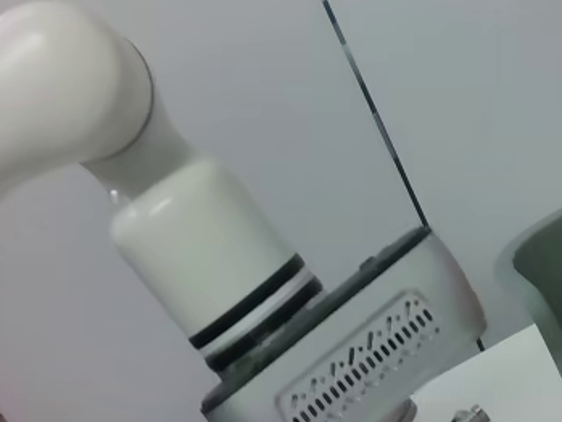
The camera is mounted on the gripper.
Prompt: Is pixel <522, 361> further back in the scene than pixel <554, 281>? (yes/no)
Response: Yes

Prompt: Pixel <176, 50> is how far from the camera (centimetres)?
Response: Around 76.9 centimetres

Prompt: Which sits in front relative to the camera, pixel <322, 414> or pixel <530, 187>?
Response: Pixel <322, 414>

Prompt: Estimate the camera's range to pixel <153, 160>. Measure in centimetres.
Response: Around 38.1 centimetres

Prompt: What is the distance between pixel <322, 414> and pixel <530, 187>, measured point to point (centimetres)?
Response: Around 52.4 centimetres

